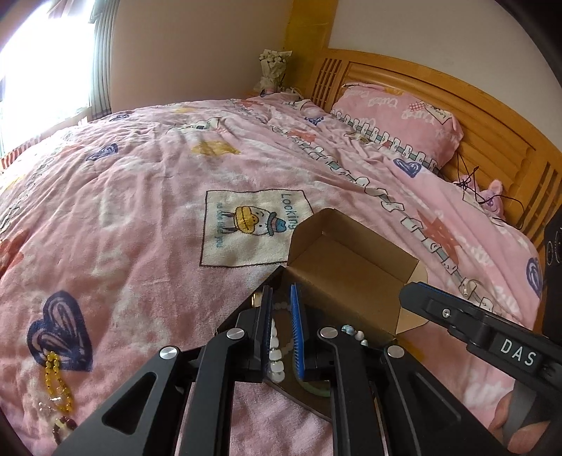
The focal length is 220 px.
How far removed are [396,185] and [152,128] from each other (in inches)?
32.69

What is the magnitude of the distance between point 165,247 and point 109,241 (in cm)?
9.8

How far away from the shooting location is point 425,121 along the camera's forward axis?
2.075 feet

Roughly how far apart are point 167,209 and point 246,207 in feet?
0.42

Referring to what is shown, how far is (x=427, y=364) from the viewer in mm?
186

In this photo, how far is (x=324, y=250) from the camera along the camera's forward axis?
263 mm

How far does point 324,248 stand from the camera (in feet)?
0.87

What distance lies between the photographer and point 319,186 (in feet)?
1.41

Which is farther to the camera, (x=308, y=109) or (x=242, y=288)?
(x=308, y=109)

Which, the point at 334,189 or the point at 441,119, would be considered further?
the point at 441,119

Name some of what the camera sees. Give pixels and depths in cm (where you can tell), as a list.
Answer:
- pink blanket [148, 196]: 32.0 cm
- yellow bead bracelet [56, 382]
- white bead bracelet [276, 354]
- cardboard box [355, 277]: 23.7 cm
- wooden headboard [492, 123]
- pink pillow [397, 119]: 72.7 cm

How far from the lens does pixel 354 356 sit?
6.4cm

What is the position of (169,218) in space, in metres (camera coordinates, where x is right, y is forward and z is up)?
(-0.165, 0.292, 0.035)

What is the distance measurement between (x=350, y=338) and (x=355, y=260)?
20.0cm

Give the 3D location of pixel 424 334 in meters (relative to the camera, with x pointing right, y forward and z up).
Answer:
(0.189, 0.216, -0.122)

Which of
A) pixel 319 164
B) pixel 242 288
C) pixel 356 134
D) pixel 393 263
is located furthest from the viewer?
pixel 356 134

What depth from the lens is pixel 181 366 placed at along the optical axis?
62 mm

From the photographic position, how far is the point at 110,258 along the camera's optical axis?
220 millimetres
